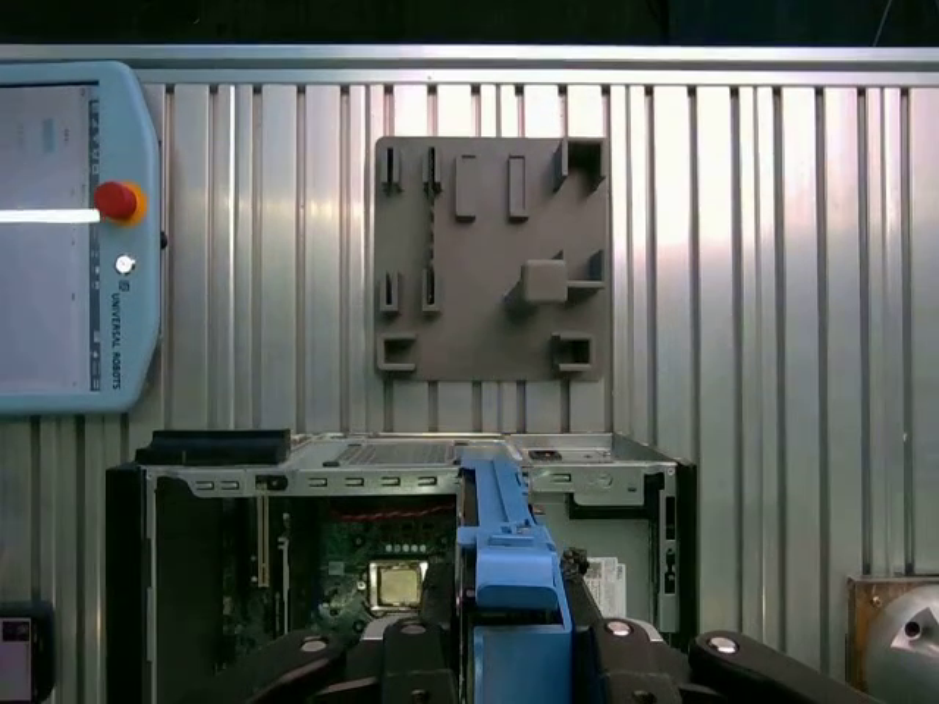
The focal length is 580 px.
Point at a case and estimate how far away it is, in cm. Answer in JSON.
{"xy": [191, 484], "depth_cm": 34.7}
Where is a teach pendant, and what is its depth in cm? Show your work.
Position in the image: (74, 233)
Opposite edges: (81, 65), (81, 412)
Apparent size = 412 − 65 = 347 px
Actual size ≈ 29.0 cm
Distance from the camera = focal length × actual size ÷ apparent size = 580 × 29.0 ÷ 347 = 48.5 cm
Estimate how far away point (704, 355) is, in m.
0.53
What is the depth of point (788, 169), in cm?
53.1
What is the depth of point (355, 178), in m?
0.52
